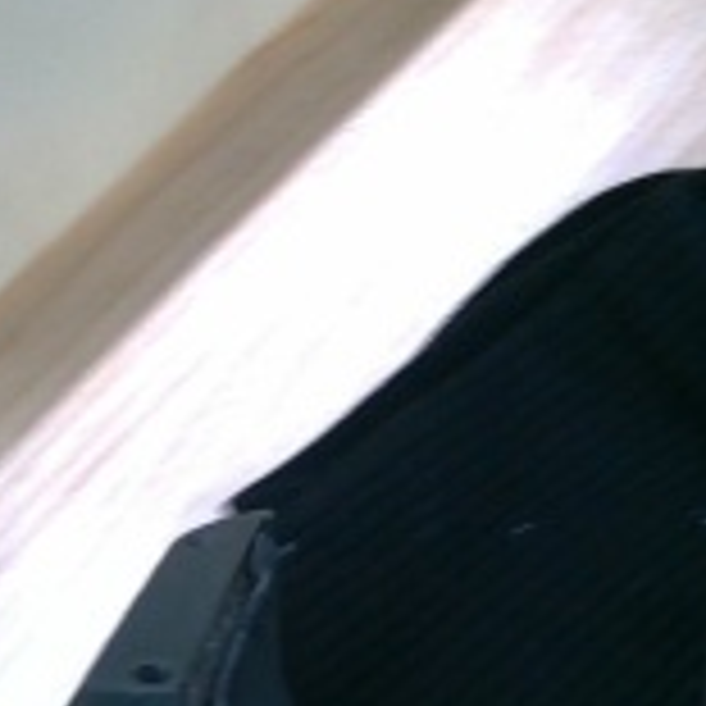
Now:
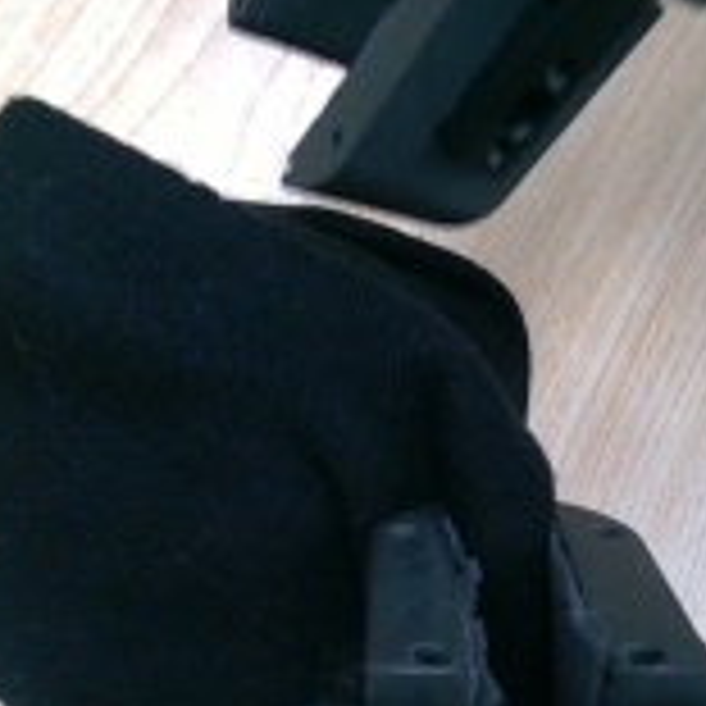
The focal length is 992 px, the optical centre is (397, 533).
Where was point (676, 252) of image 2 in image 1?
out of view
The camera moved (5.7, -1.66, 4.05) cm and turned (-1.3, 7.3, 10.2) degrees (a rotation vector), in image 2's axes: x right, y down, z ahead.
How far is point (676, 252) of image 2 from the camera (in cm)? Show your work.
Match in image 1: out of view, so can't triangulate
Depth ~ 17.0 cm
